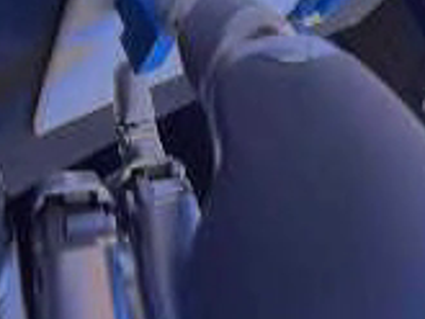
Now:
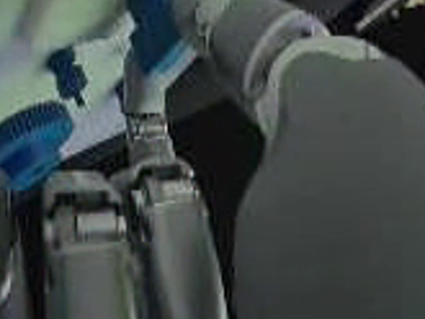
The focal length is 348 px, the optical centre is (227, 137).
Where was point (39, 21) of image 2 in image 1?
out of view
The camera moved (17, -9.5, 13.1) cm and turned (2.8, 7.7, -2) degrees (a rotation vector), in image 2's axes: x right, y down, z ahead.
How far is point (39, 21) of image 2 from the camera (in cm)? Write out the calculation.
Match in image 1: out of view, so can't triangulate
Depth by eye ≈ 10.3 cm
